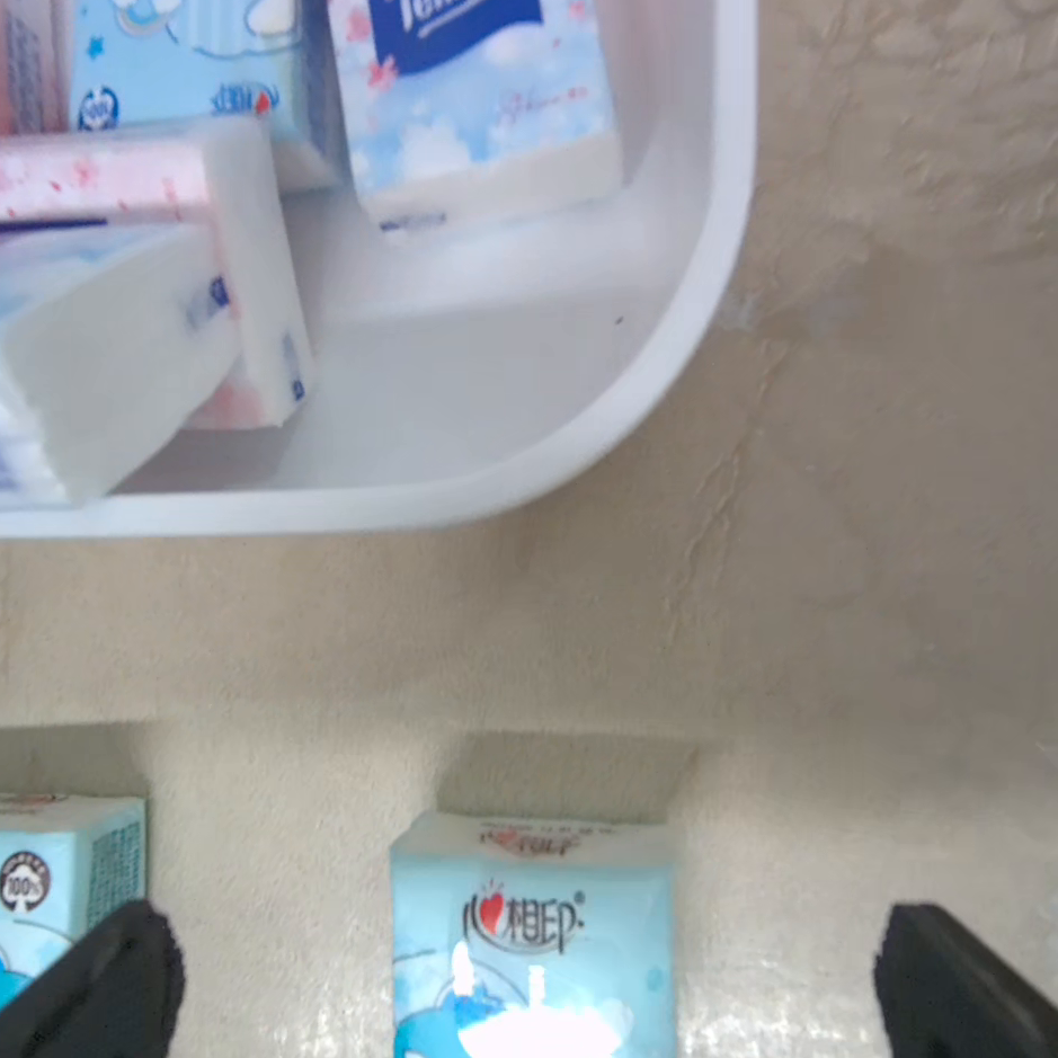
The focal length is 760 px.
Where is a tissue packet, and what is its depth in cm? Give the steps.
Location: (535, 910)
Opposite edges: (394, 1008), (674, 1008)
Span in the image = 674 − 394 = 280 px
Real span ≈ 5.0 cm
Distance = focal length × real span / span in the image = 760 × 5.0 / 280 = 13.6 cm
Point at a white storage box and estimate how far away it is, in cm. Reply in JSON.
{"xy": [498, 343], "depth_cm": 17.1}
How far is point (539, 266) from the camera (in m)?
0.171
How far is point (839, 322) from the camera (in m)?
0.163
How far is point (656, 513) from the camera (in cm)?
16.6
